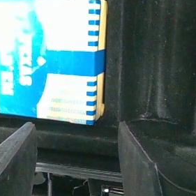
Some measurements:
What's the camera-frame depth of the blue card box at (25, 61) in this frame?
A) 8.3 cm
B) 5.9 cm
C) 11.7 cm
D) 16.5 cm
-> D
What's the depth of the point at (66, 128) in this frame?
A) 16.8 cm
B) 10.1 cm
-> A
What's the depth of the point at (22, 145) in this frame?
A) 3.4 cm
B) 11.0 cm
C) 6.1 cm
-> B
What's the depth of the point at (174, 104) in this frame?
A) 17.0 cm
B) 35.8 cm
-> A
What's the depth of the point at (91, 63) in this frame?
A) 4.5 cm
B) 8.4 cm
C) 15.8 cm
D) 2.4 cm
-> C
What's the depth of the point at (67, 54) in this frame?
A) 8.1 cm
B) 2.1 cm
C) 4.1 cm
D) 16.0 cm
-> D
